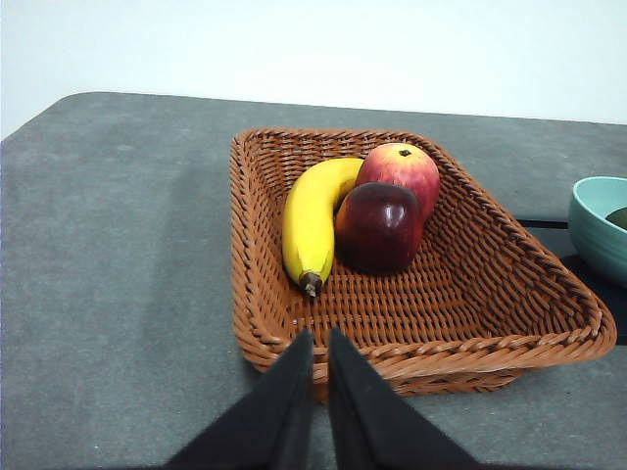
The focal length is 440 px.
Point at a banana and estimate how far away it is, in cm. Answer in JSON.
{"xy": [320, 188], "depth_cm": 35.2}
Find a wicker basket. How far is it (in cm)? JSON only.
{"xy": [486, 308], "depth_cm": 29.7}
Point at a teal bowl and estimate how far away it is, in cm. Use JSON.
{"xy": [600, 240], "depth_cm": 33.6}
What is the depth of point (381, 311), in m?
0.30
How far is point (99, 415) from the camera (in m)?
0.23
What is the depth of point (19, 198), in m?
0.39
